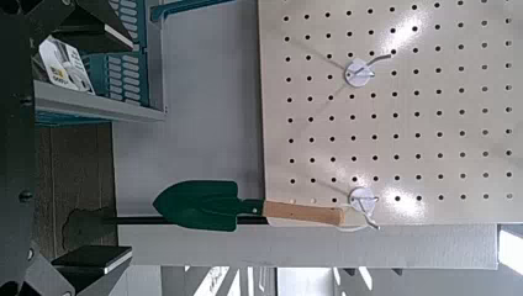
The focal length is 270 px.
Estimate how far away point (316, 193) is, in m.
0.38
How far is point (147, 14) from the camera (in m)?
0.31
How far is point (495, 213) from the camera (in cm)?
35.8
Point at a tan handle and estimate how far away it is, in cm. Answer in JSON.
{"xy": [329, 216], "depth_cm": 29.5}
